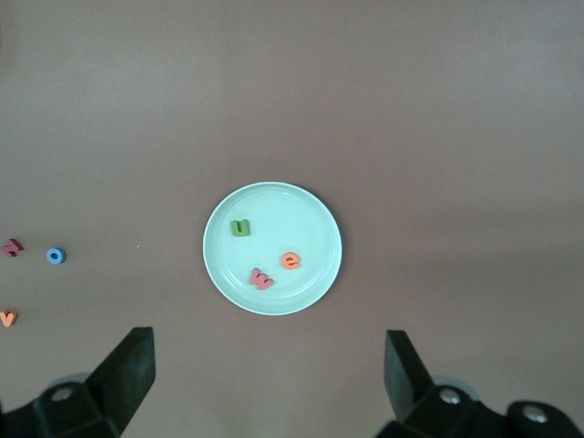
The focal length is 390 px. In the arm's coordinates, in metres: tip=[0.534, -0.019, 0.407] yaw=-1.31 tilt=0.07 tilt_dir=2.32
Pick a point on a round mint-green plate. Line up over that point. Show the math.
Round mint-green plate: at (288, 220)
Going straight down, the gripper lands at: (305, 197)
Offset right in the image: about -0.025 m
Offset up in the image: about -0.036 m
Image right, in the arm's axes = (cos(yaw), sin(yaw)) = (cos(-1.31), sin(-1.31)) = (0.258, -0.966)
Image up, in the arm's axes = (-sin(yaw), cos(yaw)) = (0.966, 0.258)
Move = offset right * image right + offset up * image up = -0.025 * (0.258, -0.966) + (-0.036) * (0.966, 0.258) = (-0.041, 0.015) m
New position = tip + move = (0.534, -0.019) + (-0.041, 0.015) = (0.493, -0.004) m
Distance to move = sqrt((-0.041)^2 + 0.015^2) = 0.044 m
Already lined up (within 0.02 m)? 0.044 >= 0.02, so no
